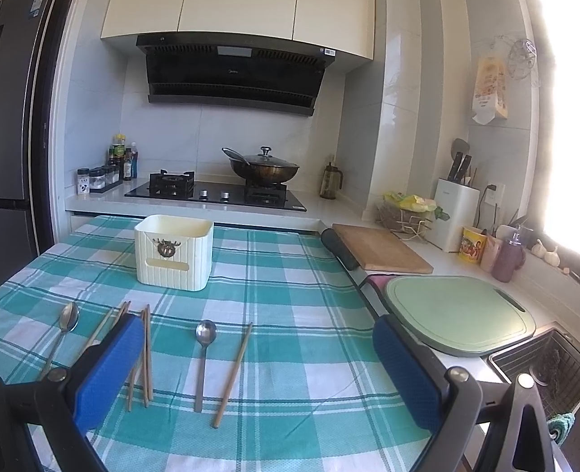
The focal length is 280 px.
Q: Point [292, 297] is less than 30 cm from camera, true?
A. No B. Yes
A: A
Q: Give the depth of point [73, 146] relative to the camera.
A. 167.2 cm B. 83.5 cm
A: B
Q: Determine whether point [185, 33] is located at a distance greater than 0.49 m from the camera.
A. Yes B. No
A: A
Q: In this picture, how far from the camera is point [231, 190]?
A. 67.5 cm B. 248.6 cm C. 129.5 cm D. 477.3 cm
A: C
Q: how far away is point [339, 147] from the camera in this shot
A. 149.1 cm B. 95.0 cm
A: A
